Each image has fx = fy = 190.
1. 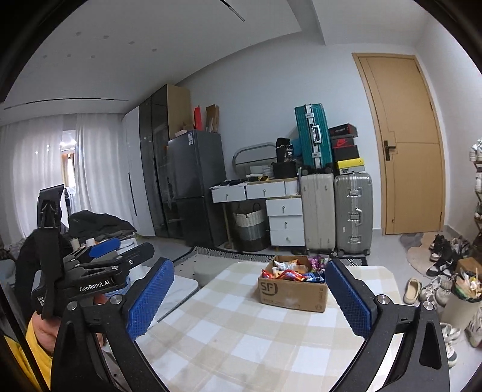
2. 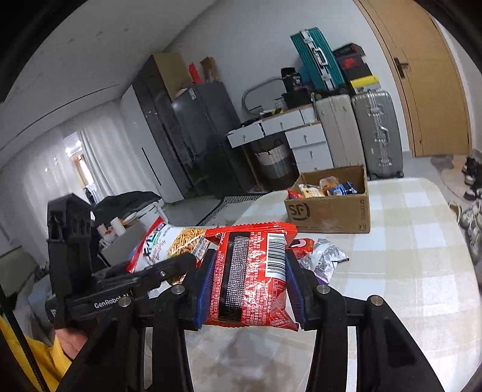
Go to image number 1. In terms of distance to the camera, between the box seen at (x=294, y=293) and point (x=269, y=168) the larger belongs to point (x=269, y=168).
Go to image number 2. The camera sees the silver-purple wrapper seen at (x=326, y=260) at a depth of 34 cm.
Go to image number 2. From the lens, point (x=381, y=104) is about 105 cm away.
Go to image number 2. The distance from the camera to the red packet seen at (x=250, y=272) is 10 cm.
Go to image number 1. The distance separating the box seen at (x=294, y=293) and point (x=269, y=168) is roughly 182 cm.
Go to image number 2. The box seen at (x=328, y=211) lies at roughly 41 cm from the camera.
